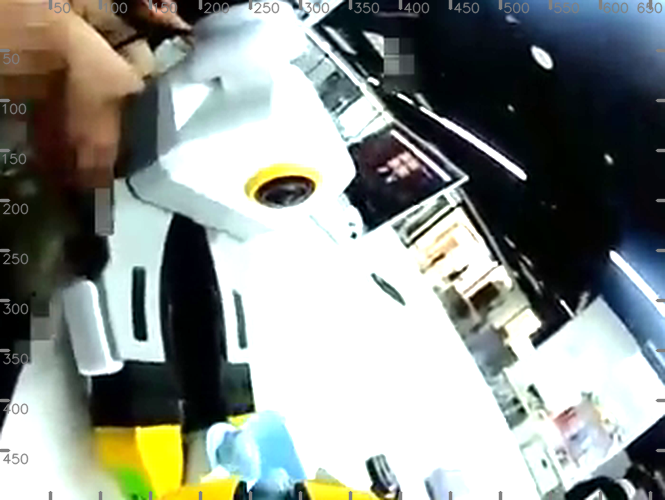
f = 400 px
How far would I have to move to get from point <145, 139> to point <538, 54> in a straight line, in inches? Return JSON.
{"result_in": 139.8}

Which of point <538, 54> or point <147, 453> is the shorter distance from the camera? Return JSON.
{"result": "point <147, 453>"}

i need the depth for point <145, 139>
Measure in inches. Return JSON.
{"result_in": 4.9}

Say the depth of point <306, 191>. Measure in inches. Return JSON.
{"result_in": 5.7}

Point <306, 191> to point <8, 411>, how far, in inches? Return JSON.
{"result_in": 5.4}

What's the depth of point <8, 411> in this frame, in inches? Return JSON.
{"result_in": 3.8}

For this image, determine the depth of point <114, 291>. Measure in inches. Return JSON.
{"result_in": 4.5}

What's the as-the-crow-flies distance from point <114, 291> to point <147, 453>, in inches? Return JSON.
{"result_in": 2.1}

